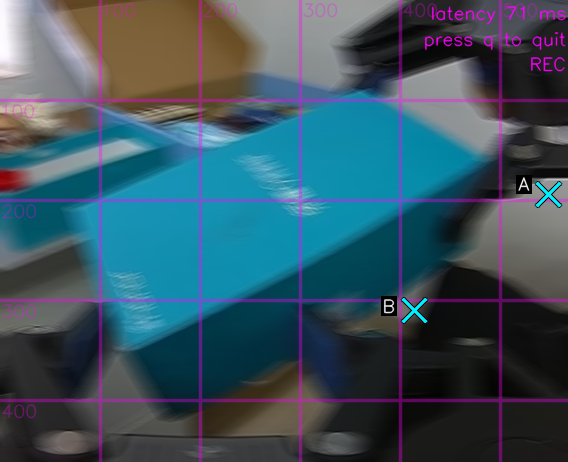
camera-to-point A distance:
74 cm
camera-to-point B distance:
107 cm
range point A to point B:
45 cm
